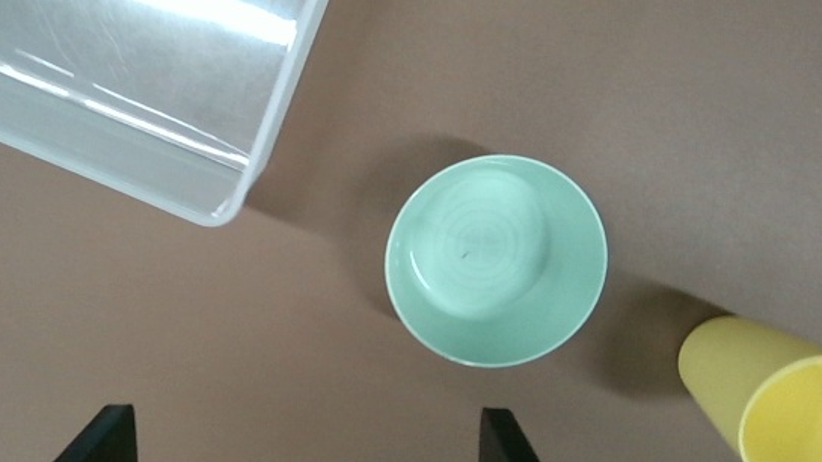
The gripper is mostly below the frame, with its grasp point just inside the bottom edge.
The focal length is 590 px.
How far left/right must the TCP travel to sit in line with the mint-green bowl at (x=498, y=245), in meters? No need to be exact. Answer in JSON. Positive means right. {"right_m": 0.11}
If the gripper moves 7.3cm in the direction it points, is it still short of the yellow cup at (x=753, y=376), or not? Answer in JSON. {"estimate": true}
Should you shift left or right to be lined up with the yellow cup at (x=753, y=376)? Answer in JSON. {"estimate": "right"}
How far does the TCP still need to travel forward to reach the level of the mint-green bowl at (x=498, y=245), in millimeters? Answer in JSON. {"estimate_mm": 201}
